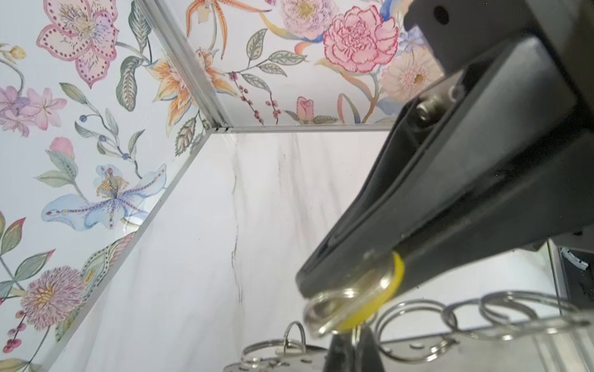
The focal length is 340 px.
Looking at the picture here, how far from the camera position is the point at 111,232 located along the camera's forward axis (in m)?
0.74

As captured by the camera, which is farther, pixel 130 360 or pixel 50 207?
pixel 50 207

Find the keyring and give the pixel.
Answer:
[448,342]

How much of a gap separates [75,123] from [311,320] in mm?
713

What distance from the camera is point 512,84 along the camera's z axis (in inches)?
2.72

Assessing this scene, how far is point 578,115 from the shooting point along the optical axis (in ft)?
0.23

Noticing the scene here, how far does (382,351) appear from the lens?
11.2cm

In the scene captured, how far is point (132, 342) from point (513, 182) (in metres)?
0.62

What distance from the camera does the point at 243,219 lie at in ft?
2.17

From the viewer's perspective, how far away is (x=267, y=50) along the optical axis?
0.74m

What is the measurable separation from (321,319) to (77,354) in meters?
0.65

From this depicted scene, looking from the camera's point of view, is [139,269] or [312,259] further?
[139,269]

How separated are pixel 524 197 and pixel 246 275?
540mm

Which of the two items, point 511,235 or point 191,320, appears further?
point 191,320

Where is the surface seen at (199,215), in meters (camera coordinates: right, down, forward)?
(-0.181, 0.049, 0.707)

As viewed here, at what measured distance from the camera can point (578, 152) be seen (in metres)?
0.07

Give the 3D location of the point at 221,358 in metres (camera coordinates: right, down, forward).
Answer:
(-0.097, 0.217, 0.509)

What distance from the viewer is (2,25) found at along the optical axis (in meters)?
0.56
